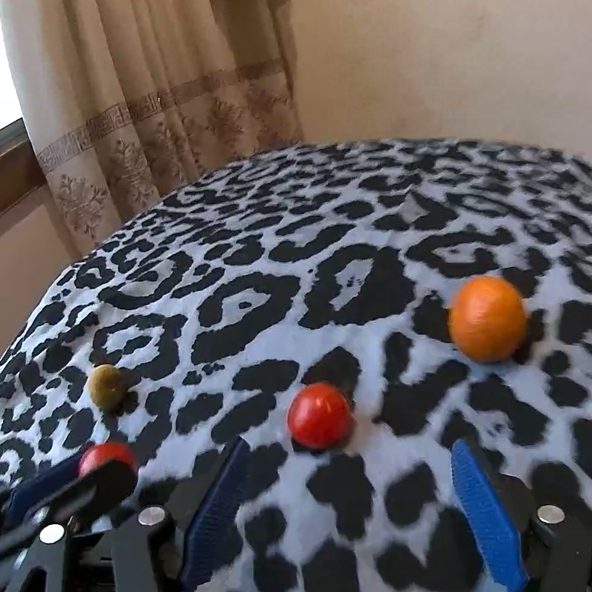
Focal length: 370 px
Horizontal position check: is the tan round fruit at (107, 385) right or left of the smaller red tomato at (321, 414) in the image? left
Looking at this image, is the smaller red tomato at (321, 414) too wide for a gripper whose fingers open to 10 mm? Yes
